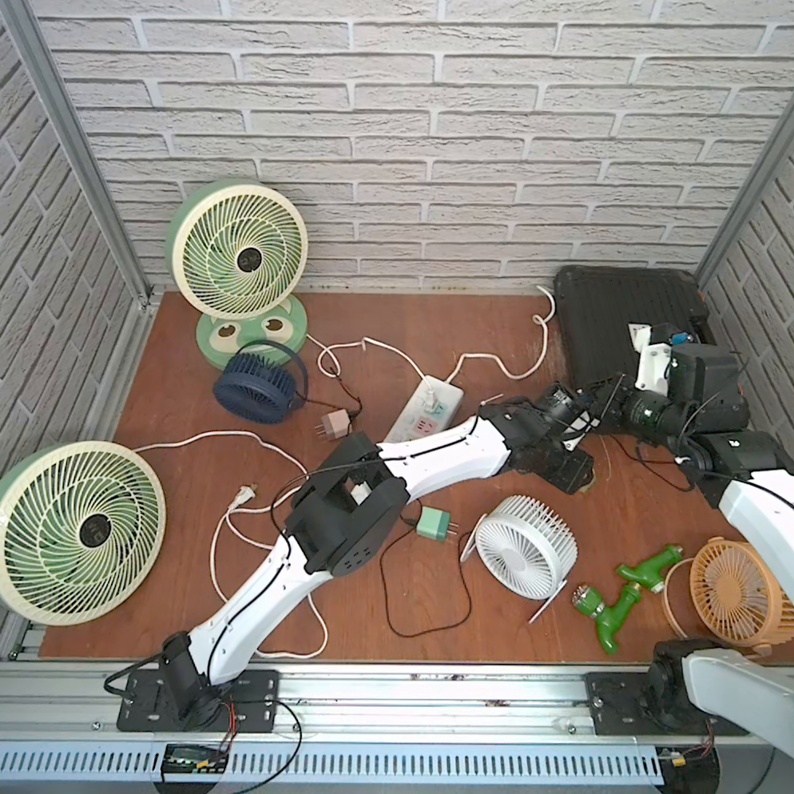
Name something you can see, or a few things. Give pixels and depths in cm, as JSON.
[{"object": "white desk fan", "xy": [525, 547], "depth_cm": 76.7}, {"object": "navy blue desk fan", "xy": [254, 387], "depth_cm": 92.9}, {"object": "green fan at back", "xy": [238, 247], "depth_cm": 93.0}]
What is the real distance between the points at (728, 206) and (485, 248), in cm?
45.9
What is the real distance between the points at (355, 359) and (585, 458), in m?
0.47
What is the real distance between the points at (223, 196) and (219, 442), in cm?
41.3
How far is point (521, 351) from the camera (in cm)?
114.3
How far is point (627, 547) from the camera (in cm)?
89.3
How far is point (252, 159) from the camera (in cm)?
103.0
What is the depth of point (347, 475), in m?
0.60
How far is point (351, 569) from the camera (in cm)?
60.4
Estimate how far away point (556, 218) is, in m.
1.13
